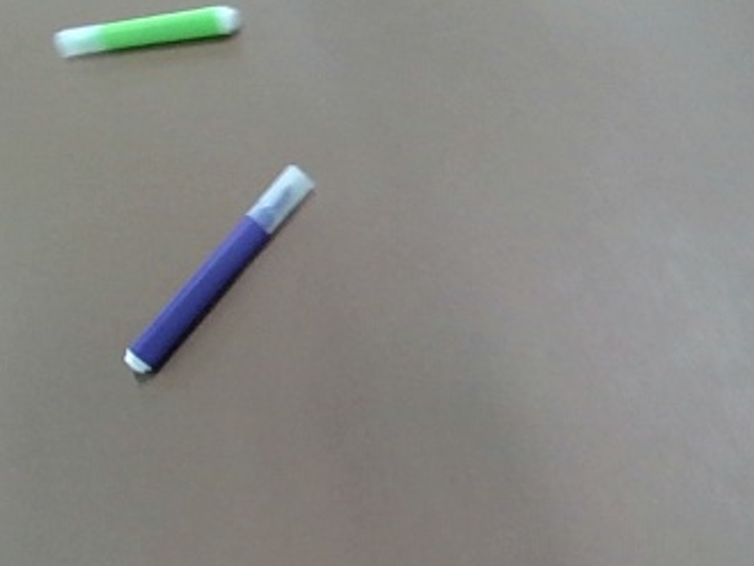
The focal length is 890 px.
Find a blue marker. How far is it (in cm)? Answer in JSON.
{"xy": [276, 207], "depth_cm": 45.8}
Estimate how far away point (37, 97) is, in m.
0.570
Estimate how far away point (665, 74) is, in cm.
41.4
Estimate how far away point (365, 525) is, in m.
0.382
